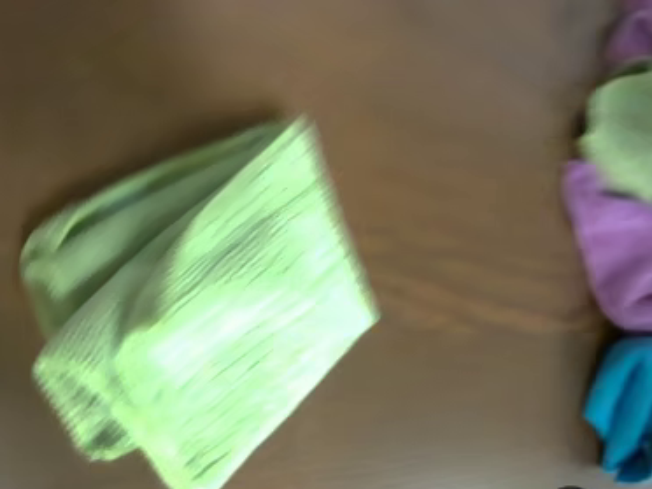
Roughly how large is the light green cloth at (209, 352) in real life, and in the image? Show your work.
Actual span ≈ 13.3 cm
Edge pixels: (144, 172), (246, 455)
Span in pixels = sqrt((246 - 144)^2 + (455 - 172)^2) = 301 px
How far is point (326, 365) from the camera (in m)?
0.283
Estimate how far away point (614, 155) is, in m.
0.472
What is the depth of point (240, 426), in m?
0.253
